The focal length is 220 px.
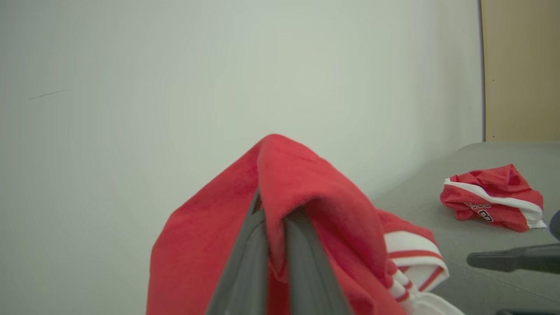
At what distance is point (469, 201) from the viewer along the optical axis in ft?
1.489

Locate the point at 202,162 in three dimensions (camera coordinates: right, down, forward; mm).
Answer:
(-230, 31, 643)

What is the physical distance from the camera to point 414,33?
105.6 centimetres

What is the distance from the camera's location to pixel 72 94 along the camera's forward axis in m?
0.484

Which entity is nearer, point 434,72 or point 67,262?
point 67,262

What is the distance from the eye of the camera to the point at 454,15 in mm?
1214

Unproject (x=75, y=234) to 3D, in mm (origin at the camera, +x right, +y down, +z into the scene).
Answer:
(-510, 207, 510)

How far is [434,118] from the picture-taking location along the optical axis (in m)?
1.201

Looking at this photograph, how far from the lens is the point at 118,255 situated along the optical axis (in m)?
0.558

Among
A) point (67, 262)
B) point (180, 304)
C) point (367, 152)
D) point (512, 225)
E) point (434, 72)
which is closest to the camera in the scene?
point (180, 304)

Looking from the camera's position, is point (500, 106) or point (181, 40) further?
point (500, 106)

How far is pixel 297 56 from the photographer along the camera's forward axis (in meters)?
0.758

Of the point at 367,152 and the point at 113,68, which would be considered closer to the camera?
the point at 113,68

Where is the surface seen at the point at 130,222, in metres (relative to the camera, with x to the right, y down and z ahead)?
(-0.403, 0.190, 0.567)

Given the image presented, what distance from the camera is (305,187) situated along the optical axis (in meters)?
0.075

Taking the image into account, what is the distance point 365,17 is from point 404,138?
60.0cm

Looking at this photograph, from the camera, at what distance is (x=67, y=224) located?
50.2 cm

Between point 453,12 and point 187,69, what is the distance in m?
1.541

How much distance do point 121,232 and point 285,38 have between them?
0.770 m

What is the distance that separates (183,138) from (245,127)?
18.7cm

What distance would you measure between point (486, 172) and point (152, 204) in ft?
2.727

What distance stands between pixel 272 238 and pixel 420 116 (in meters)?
1.326

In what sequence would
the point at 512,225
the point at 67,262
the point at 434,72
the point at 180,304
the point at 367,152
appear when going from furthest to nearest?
1. the point at 434,72
2. the point at 367,152
3. the point at 67,262
4. the point at 512,225
5. the point at 180,304
